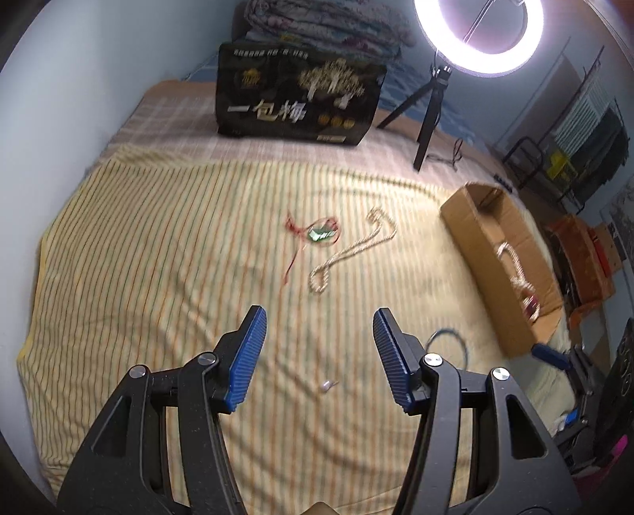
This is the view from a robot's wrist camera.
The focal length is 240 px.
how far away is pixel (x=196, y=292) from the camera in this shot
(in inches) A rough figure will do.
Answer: 8 inches
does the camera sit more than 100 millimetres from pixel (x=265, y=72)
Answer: Yes
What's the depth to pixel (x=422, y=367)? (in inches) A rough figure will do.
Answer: 3 inches
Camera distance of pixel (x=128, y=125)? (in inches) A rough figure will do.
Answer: 11 inches
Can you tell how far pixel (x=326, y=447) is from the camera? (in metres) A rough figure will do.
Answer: 0.16 metres
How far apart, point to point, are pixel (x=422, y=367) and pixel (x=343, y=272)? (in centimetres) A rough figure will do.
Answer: 18 centimetres
